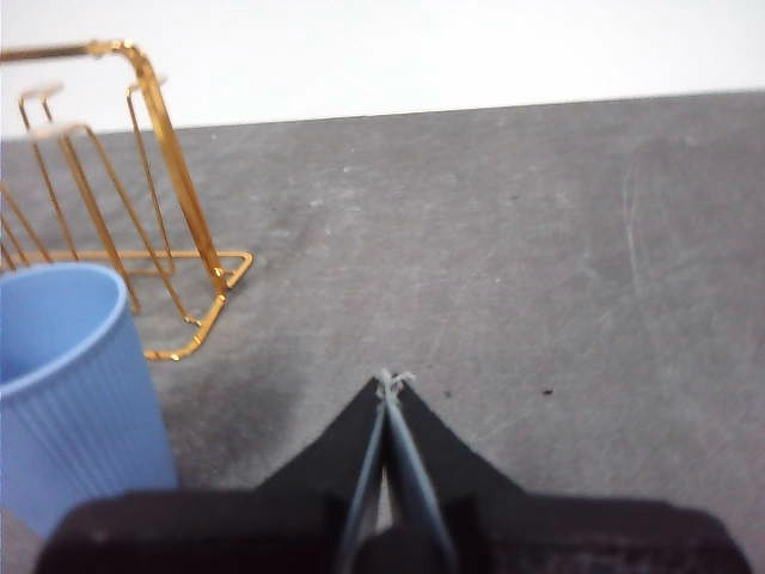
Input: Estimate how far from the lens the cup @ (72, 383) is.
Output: 186 mm
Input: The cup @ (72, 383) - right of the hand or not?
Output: no
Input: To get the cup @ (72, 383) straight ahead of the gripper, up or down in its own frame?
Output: down
